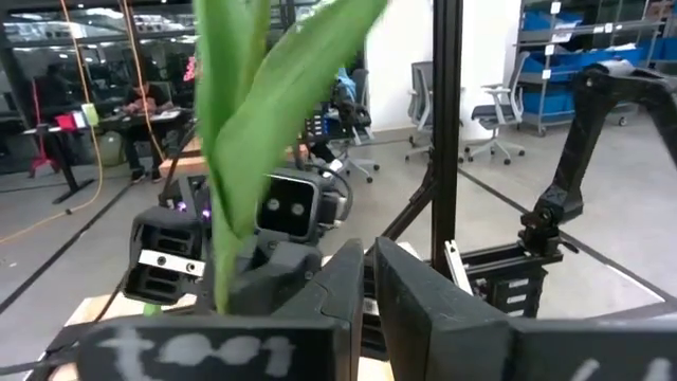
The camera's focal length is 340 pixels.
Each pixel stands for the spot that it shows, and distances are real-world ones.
Q1. Quick check: how far is the spot at pixel (354, 198) from the spot at pixel (424, 49)?
A1. It's about 2.48 metres.

Q2. How much more distant from the viewpoint is the spot at pixel (21, 197) than the spot at pixel (354, 198)?
A2. 0.60 metres more distance.

Q3. Find the distance between the spot at pixel (424, 43) and the camera.
A3. I'd estimate 4.39 metres.

Q4. For this image, is the spot at pixel (473, 213) less than 5.4 metres away from the camera?
A4. yep

Q5. I'd like the distance from the camera to the spot at pixel (424, 49).
A5. 4.42 metres, roughly.

Q6. What's the 3D distance the spot at pixel (76, 132) to the spot at pixel (21, 197)?
A6. About 1.10 metres, straight-line.

